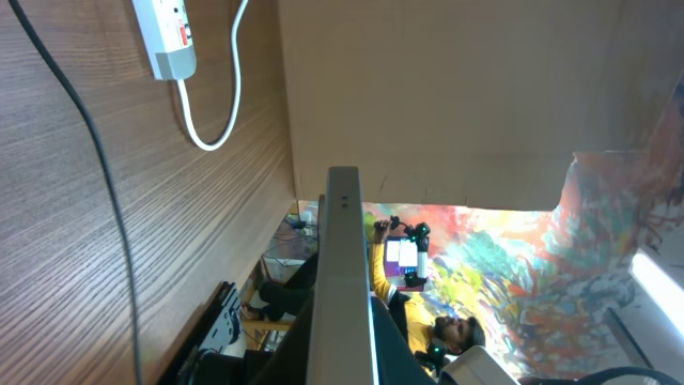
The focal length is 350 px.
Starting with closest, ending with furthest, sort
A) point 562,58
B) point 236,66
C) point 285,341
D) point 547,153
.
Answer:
point 285,341 → point 236,66 → point 562,58 → point 547,153

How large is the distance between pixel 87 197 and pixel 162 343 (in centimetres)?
22.1

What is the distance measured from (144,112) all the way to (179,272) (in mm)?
207

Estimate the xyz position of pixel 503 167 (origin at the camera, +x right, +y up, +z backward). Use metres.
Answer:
(0.369, 0.060, -0.791)

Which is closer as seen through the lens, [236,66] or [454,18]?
[236,66]

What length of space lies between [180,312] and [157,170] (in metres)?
0.197

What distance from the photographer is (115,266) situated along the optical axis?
35.0 cm

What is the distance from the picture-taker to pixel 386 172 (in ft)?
2.787

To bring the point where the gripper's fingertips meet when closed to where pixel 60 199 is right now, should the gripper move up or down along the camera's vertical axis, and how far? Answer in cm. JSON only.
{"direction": "up", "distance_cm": 2.9}

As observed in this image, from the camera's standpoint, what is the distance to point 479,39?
0.676m

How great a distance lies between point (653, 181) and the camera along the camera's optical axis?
7.043 feet

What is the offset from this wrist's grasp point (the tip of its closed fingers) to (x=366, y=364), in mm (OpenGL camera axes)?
(5, 2, 30)

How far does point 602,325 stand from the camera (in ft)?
9.041

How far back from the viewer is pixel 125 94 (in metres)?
0.348

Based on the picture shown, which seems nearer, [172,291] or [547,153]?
[172,291]

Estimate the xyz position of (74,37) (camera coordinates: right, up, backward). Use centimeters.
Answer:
(-22.8, 13.2, -29.1)

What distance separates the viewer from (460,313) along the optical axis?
9.947 feet

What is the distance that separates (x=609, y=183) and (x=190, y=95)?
2.598 m

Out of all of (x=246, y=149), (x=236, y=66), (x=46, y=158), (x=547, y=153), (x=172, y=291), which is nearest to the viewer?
(x=46, y=158)

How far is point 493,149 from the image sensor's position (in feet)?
2.542

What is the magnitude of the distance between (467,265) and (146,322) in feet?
8.817

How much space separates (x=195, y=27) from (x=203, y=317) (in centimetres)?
41.0

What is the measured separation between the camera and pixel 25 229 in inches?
10.34

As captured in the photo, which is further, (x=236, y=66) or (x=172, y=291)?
(x=236, y=66)

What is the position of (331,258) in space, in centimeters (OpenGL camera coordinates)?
(-0.3, -1.7, -9.1)

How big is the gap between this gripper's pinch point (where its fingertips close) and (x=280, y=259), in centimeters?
273.6

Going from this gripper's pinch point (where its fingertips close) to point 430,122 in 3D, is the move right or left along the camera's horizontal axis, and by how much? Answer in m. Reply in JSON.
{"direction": "right", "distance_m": 0.196}
